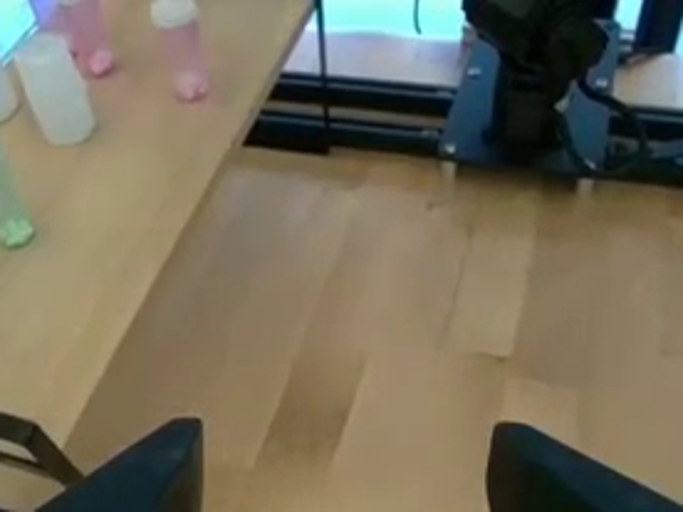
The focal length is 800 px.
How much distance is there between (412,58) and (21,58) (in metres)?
0.403

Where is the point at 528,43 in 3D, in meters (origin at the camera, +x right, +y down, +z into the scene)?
(0.127, -0.146, 0.579)

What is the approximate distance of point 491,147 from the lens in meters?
0.654

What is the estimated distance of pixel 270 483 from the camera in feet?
1.604

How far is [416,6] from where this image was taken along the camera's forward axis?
2.334 m

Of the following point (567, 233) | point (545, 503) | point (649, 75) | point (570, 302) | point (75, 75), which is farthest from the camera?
point (649, 75)

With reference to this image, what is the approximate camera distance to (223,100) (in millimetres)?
518

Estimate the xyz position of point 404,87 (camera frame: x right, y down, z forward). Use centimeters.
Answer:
(5.3, -14.6, 72.4)

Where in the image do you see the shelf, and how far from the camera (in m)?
(147, 194), 0.462 m

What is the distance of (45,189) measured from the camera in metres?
0.471

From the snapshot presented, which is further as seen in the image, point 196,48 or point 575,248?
point 575,248

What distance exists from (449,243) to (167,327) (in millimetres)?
222

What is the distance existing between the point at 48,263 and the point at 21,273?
15mm

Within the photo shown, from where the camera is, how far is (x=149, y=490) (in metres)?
0.079

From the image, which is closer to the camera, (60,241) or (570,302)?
(60,241)

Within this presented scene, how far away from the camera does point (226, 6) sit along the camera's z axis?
0.596 metres

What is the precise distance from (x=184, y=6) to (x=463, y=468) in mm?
341

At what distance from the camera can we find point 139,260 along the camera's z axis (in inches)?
16.75
